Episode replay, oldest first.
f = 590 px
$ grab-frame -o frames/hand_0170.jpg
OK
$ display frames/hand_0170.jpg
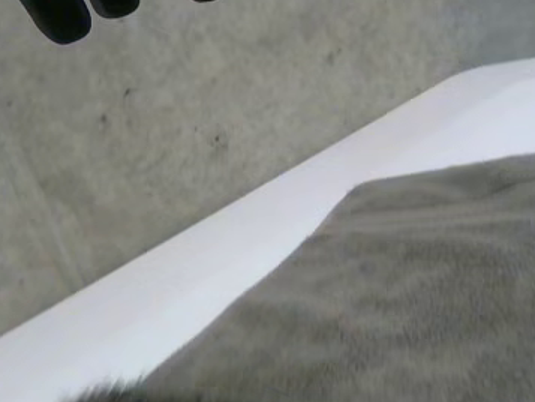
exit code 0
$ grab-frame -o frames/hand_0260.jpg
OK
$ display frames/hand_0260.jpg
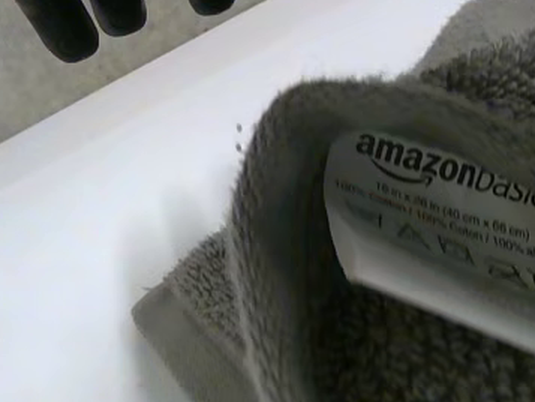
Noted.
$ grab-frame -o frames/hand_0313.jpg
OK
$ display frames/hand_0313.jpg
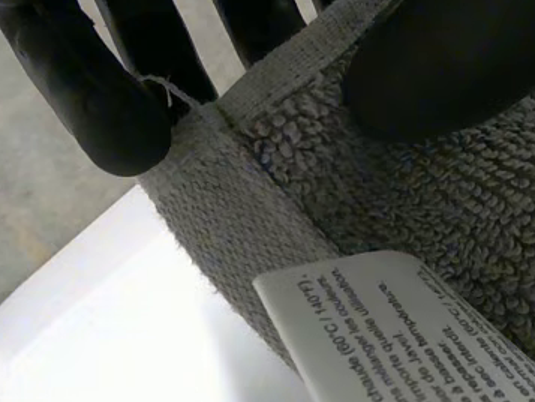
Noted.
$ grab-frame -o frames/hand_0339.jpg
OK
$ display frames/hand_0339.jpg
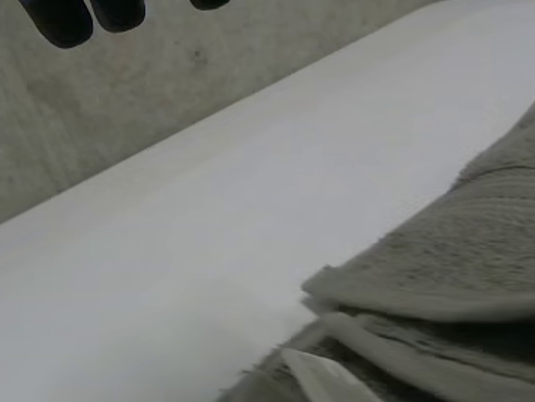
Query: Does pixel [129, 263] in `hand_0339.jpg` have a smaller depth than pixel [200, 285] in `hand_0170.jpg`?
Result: Yes.
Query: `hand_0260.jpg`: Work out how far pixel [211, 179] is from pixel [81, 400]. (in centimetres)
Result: 12.5 cm.
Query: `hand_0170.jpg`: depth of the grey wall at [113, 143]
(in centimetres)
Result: 64.1 cm.
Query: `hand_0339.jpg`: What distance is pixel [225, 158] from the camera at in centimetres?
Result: 55.5 cm.
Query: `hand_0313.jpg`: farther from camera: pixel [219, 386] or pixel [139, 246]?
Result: Pixel [139, 246].
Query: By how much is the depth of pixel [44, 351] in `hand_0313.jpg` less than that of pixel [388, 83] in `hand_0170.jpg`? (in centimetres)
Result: 47.0 cm.
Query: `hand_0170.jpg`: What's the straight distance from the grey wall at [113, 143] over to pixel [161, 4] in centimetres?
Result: 16.5 cm.
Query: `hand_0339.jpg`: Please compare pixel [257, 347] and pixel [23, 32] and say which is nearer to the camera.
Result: Pixel [257, 347].
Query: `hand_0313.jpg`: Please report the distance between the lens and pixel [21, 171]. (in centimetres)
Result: 51.5 cm.
